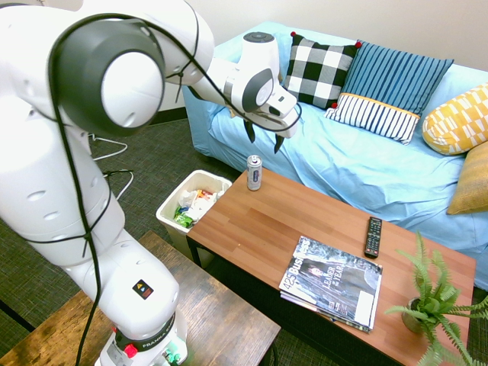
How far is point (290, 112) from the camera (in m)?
0.758
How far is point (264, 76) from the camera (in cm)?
63.4
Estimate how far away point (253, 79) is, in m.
0.618
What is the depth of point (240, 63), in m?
0.631
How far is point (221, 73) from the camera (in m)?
0.636
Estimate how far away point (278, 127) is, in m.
0.792
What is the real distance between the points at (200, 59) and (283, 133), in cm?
41.0
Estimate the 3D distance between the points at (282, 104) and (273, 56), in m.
0.119
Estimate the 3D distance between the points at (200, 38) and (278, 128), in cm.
41.4
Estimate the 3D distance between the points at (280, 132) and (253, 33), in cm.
25.0
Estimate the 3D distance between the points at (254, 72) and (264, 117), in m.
0.189
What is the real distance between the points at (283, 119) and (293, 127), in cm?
4.2
